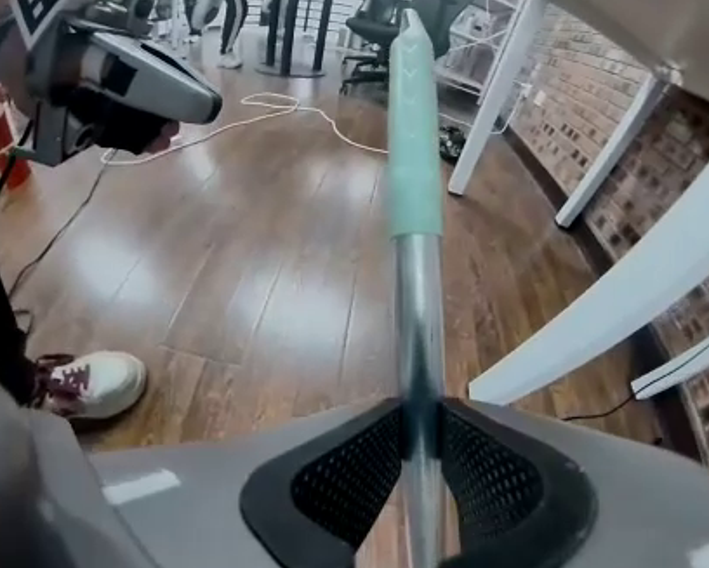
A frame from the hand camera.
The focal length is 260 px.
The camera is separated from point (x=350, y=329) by 51 cm.
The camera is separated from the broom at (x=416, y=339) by 10 cm.
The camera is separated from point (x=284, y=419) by 40 cm.
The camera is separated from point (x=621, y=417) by 38 cm.
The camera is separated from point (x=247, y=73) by 158 cm.
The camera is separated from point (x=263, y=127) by 100 cm.
